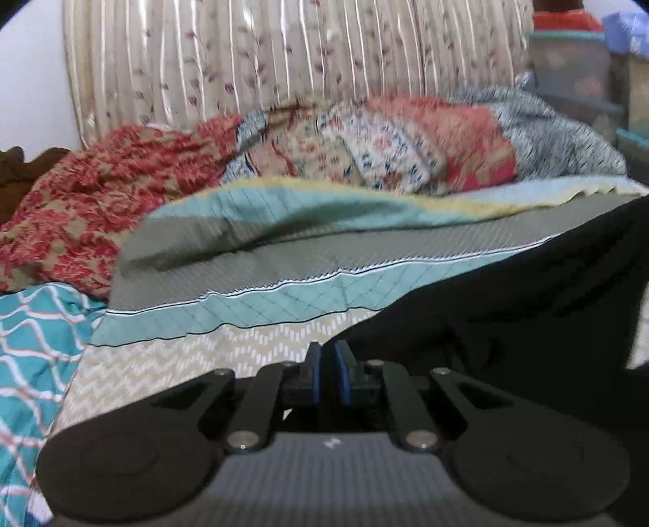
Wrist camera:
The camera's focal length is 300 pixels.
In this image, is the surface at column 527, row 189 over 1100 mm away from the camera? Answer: no
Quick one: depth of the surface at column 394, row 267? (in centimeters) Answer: 44.0 cm
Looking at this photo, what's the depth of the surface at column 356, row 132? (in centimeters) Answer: 60.3 cm
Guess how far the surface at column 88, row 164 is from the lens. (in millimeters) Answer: 614 mm
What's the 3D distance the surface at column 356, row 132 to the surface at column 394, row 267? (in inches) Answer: 13.6 in
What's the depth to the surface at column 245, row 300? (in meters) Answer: 0.441 m
